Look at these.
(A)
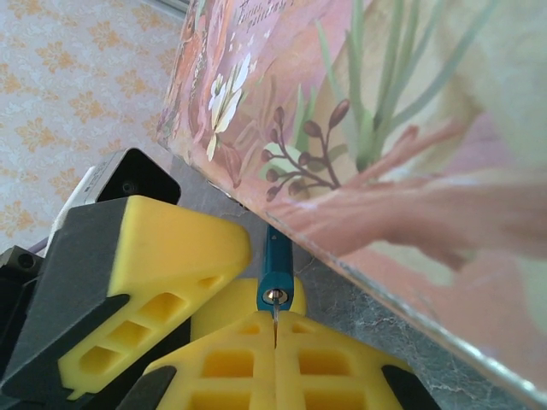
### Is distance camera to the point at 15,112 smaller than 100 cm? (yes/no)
Yes.

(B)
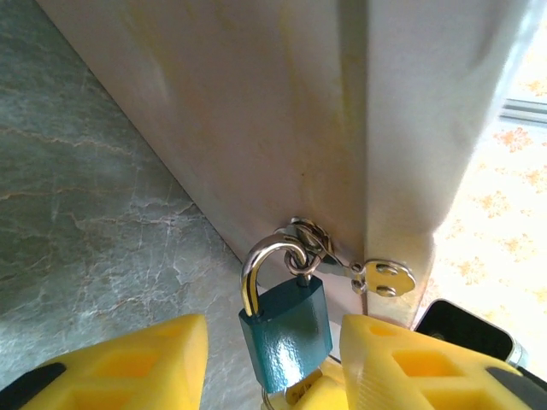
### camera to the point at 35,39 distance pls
7 cm.

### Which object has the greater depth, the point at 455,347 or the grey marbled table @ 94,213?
The grey marbled table @ 94,213.

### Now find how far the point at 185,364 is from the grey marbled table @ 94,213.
5 cm.

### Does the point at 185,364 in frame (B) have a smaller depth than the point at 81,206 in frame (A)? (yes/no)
Yes.

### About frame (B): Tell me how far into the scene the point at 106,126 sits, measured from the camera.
9 cm.

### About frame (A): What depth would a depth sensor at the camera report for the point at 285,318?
8 cm.

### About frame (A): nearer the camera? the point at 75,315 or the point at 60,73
The point at 75,315.

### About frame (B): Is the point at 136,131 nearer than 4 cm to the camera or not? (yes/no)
No.

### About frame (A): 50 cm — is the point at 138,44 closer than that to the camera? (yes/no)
No.

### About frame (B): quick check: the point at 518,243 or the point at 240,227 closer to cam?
The point at 240,227.

